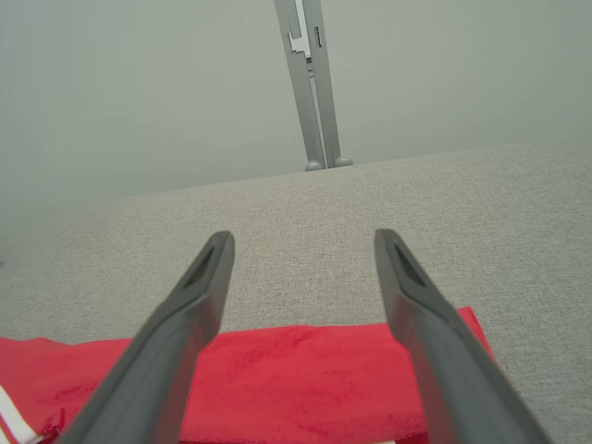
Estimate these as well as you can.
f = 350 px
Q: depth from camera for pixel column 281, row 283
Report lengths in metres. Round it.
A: approx. 0.30 m
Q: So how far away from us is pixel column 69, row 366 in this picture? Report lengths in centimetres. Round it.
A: approx. 25 cm
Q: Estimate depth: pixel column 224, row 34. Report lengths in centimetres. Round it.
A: approx. 65 cm
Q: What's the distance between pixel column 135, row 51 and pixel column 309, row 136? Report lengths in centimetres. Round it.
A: approx. 39 cm
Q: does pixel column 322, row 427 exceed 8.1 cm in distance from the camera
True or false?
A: true
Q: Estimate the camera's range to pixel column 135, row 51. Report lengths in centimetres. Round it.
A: approx. 68 cm
